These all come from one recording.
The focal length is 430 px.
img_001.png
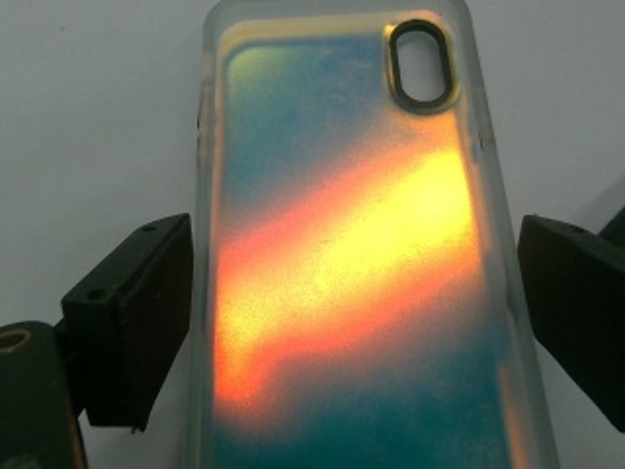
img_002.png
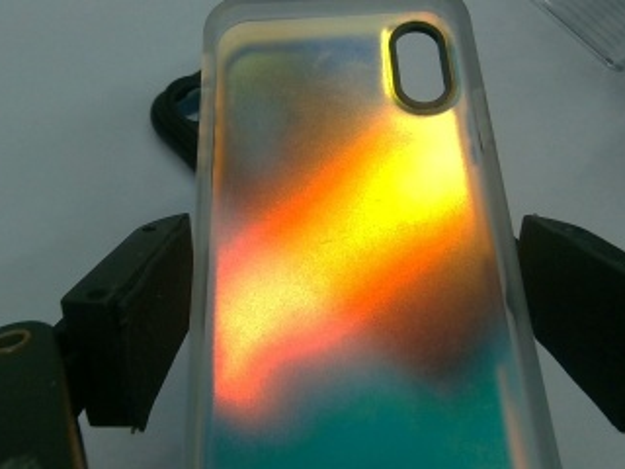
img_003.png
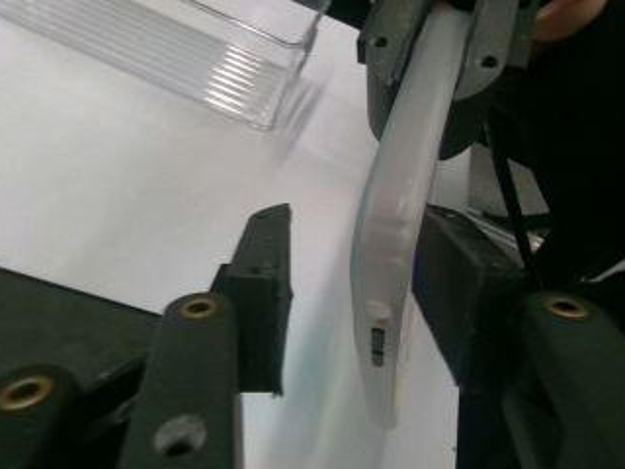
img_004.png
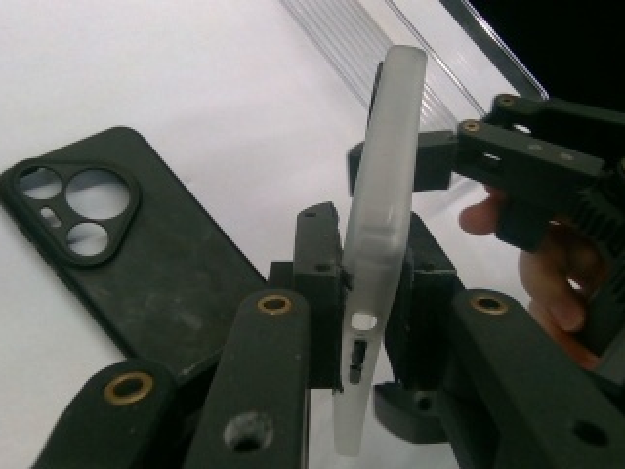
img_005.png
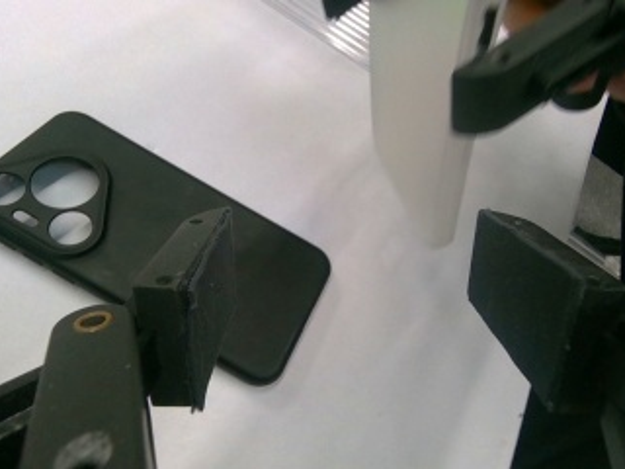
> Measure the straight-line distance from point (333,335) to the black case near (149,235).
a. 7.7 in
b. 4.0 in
b
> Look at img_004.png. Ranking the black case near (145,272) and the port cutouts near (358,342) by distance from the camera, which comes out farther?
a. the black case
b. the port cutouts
a
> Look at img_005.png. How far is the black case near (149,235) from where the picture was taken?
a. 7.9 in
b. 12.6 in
a
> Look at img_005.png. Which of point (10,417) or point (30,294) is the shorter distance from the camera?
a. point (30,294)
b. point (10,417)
b
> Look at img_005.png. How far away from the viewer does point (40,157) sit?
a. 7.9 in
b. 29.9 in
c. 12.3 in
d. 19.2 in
a
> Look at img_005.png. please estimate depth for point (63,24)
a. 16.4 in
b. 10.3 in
b
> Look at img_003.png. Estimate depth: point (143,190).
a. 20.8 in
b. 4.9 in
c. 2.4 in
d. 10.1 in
d
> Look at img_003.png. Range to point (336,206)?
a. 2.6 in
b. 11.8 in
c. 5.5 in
b
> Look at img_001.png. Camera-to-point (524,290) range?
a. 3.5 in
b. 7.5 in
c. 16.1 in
a
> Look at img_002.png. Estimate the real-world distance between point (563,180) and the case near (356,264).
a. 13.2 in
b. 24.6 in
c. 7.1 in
c
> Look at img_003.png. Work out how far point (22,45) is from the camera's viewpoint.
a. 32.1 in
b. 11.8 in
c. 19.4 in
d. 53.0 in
b
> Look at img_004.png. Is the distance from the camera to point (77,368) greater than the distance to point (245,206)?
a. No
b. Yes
a
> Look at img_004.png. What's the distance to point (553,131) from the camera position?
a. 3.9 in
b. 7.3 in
b
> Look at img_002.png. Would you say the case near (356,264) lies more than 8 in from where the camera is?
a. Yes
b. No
b
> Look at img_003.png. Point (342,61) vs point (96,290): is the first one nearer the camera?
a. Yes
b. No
b
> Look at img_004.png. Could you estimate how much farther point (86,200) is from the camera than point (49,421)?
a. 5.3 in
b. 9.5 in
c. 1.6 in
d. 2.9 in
c
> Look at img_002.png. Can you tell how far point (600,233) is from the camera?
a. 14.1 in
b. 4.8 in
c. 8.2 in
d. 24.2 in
c
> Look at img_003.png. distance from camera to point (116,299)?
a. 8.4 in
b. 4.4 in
a
